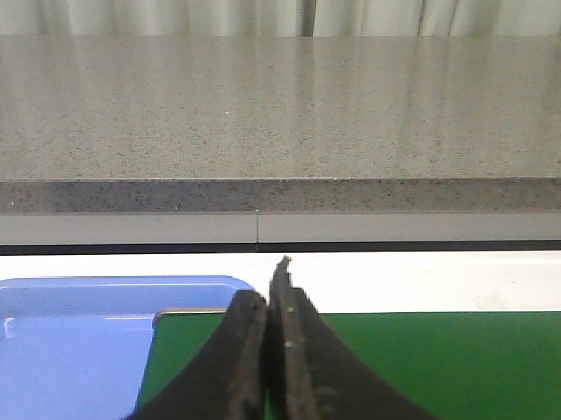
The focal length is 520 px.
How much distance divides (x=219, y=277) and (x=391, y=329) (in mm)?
179

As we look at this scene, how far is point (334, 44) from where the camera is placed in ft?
3.466

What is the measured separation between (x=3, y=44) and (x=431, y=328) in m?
0.985

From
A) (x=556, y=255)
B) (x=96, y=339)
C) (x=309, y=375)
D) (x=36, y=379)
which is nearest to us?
(x=309, y=375)

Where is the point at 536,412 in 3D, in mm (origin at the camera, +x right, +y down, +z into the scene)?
(157, 124, 326)

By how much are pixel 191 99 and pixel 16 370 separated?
439mm

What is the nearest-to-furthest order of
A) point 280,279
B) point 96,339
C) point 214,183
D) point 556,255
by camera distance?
point 280,279 → point 96,339 → point 214,183 → point 556,255

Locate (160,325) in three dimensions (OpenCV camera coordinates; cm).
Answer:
(-8.9, 8.5, 38.1)

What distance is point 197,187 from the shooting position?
533 mm

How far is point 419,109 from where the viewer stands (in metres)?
0.723

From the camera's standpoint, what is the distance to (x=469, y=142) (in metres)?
0.622

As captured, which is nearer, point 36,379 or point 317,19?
point 36,379

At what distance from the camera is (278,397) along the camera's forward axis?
8.8 centimetres

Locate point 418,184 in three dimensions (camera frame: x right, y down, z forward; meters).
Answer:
(0.143, -0.027, 0.542)

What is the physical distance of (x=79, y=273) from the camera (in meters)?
0.540

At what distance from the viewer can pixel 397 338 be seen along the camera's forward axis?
0.375m

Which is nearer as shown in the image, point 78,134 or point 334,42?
point 78,134

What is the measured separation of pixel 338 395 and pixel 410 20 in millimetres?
1137

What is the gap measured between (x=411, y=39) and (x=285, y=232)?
696 millimetres

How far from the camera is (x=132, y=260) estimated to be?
1.849 feet

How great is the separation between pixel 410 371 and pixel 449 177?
256 millimetres

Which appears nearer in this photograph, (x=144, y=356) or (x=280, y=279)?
(x=280, y=279)

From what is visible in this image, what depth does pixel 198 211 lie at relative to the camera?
0.549m
